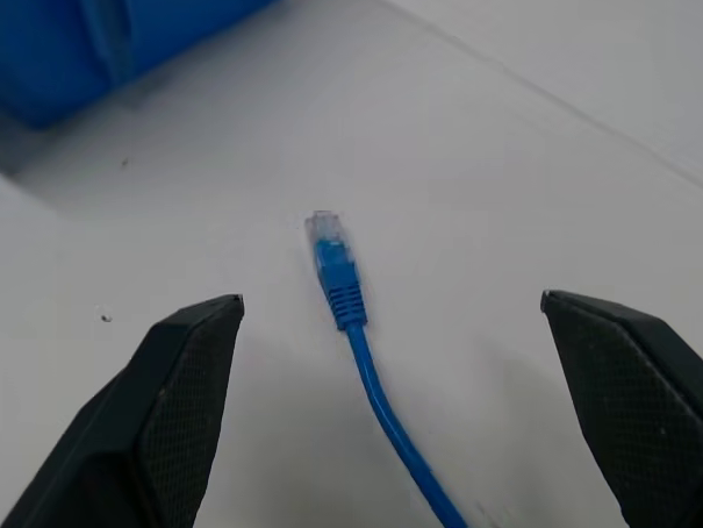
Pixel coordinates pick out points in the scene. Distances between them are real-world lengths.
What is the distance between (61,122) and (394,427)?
0.539 feet

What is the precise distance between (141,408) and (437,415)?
0.088m

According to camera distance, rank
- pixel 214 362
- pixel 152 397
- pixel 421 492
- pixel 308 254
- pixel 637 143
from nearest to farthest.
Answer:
pixel 152 397, pixel 214 362, pixel 421 492, pixel 308 254, pixel 637 143

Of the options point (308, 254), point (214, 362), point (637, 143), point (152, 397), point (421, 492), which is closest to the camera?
point (152, 397)

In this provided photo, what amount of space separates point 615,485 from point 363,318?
0.073 meters

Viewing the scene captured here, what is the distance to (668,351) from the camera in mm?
68

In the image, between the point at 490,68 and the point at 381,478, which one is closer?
the point at 381,478

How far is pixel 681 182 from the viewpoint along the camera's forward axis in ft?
0.628

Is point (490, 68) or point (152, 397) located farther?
point (490, 68)

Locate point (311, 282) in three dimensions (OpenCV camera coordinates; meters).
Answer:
(-0.012, 0.006, 0.147)

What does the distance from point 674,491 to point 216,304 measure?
81 millimetres

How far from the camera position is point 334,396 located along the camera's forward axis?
12.9 centimetres

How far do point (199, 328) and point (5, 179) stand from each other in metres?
0.135

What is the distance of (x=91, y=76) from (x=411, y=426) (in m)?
0.160

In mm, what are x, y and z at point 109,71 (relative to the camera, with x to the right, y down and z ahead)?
(-86, -68, 161)

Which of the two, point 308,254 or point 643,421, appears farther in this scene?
point 308,254

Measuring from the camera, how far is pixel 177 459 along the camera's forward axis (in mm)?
66

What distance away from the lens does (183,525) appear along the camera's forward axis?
0.067 m

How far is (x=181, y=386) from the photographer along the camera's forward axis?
67mm

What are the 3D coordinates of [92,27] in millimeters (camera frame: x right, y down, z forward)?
(-81, -74, 143)

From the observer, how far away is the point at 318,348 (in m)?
0.137

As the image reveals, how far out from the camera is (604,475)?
7.8 cm

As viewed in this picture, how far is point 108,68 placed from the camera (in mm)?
158
